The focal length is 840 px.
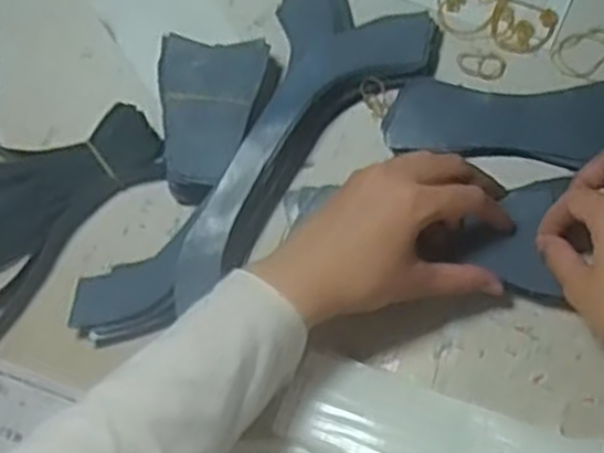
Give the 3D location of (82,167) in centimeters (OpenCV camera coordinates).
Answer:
(-12.6, -3.4, 52.8)

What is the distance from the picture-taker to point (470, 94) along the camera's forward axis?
0.516 m

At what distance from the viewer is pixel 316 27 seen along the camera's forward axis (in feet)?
1.727

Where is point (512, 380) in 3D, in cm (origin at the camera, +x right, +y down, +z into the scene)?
(12.0, 8.8, 46.3)

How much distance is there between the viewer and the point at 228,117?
51.2 centimetres

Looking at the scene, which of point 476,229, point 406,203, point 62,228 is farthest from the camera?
point 62,228

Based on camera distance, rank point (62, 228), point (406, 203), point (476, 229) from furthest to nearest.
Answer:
point (62, 228), point (476, 229), point (406, 203)

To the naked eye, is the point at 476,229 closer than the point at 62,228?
Yes

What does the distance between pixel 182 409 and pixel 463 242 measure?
18.6 cm

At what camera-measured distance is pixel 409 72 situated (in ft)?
1.692

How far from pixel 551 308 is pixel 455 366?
65 millimetres

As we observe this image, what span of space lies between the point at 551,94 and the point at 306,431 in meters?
0.250

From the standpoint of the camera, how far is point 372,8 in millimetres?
561

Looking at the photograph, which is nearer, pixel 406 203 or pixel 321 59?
pixel 406 203

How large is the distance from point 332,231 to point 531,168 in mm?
146

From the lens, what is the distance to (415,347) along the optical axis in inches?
18.98

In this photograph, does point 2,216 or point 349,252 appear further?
point 2,216

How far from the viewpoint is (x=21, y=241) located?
528mm

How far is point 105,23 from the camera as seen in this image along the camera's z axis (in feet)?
1.908

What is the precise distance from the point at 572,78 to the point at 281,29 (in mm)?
190

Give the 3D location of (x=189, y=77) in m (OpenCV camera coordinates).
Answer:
(-0.064, -0.087, 0.520)

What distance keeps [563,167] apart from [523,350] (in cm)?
11.4

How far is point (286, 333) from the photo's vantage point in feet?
1.349
